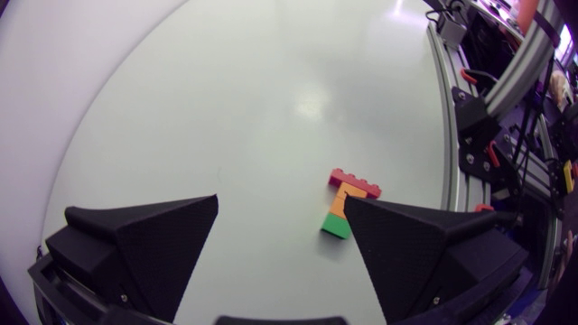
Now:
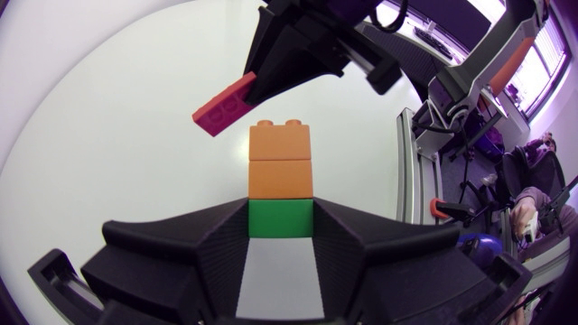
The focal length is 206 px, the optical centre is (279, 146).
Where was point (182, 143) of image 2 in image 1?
[279, 44]
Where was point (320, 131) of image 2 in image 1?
[371, 33]
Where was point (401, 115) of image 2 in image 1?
[428, 27]
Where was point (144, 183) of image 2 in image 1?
[254, 67]
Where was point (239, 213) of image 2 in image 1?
on the gripper
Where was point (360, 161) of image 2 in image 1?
[404, 49]
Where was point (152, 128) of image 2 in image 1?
[251, 41]
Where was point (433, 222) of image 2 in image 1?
[466, 83]
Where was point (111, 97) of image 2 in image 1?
[205, 35]
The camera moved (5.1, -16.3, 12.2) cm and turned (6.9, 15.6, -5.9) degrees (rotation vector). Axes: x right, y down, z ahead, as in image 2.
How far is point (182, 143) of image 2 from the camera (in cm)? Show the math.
Match in image 1: (279, 44)
Lens distortion: too large to triangulate
Estimated depth: about 27.6 cm
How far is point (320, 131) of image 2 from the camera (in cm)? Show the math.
Match in image 1: (371, 33)
Lens distortion: too large to triangulate
Estimated depth: about 33.1 cm
